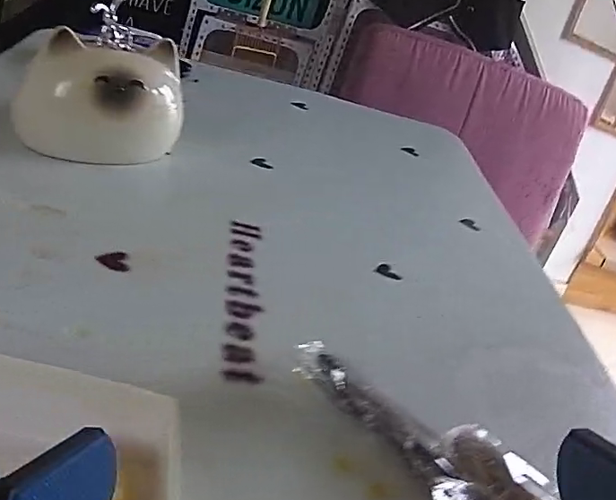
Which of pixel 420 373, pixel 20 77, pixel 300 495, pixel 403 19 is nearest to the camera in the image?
pixel 300 495

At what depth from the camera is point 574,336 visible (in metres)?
0.632

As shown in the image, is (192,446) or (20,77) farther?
(20,77)

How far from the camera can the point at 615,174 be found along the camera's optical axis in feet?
7.251

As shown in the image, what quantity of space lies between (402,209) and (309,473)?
0.438 m

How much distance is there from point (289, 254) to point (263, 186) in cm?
13.0

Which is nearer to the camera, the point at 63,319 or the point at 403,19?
the point at 63,319

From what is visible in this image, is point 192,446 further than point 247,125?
No

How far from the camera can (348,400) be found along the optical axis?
16.72 inches

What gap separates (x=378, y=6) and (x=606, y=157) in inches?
38.46

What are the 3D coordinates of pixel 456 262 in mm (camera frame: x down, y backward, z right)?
(12, -688, 155)

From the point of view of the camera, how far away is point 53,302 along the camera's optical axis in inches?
17.34

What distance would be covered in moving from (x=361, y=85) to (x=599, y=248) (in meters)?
1.249

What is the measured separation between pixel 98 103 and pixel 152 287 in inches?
8.44

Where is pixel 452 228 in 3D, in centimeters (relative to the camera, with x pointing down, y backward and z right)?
(-2.6, -76.2, 16.6)

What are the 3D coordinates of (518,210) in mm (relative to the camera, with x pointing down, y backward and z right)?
(-127, -2013, 653)

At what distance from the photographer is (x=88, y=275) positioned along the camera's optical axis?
480 millimetres

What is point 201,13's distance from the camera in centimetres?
184.6

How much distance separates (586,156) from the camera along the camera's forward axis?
216.3 cm

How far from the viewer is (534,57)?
1972mm

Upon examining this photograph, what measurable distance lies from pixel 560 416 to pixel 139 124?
466mm

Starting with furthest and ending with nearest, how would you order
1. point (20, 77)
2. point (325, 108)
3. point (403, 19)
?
point (403, 19), point (325, 108), point (20, 77)

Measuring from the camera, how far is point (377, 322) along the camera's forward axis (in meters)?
0.545
